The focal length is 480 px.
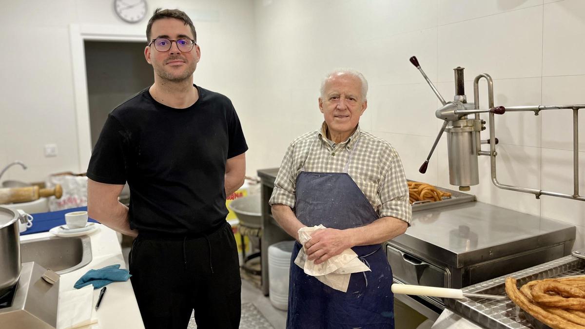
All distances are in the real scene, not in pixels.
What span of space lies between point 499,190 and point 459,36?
78 centimetres

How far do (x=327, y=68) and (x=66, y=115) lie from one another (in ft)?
7.94

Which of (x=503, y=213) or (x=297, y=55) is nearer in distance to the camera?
(x=503, y=213)

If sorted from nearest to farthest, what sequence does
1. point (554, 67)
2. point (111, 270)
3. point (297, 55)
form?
point (111, 270), point (554, 67), point (297, 55)

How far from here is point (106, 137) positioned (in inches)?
60.7

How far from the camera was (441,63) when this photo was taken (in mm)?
2461

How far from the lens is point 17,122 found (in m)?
4.10

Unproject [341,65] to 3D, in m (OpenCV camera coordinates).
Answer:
(0.35, -0.70, 3.36)

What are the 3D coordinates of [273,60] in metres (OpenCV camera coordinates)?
(-0.17, -0.96, 4.41)

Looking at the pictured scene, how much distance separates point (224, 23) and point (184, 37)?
321 centimetres

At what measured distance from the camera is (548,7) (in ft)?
6.31

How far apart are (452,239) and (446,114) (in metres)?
0.56

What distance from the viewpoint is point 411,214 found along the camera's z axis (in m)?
1.69

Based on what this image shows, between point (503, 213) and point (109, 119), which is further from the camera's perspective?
point (503, 213)

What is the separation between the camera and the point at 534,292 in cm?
131

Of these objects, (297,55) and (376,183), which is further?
(297,55)

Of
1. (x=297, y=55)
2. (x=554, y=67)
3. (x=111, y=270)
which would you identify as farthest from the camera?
(x=297, y=55)

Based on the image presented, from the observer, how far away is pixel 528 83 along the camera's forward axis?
2031 mm

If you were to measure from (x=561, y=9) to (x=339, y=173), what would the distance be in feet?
3.64

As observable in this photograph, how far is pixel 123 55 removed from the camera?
19.2ft

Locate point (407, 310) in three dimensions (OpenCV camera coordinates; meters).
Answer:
(0.52, 0.66, 2.16)

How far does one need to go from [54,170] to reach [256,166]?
6.19 feet

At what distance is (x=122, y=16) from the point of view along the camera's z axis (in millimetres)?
4336
